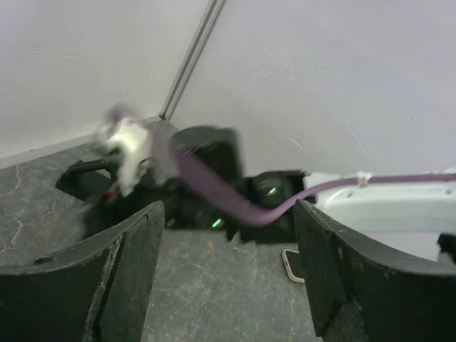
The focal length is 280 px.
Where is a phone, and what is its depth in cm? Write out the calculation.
Pixel: (292, 259)
Edges: (288, 249), (298, 282)
Size in the image = √((298 − 288)² + (282 − 249)²) = 34 px
True size ≈ 7.7 cm
Distance = focal length × true size / size in the image = 280 × 7.7 / 34 = 63.4 cm
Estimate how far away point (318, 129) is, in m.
0.70
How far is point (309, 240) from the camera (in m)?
0.12
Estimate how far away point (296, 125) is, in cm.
72.2
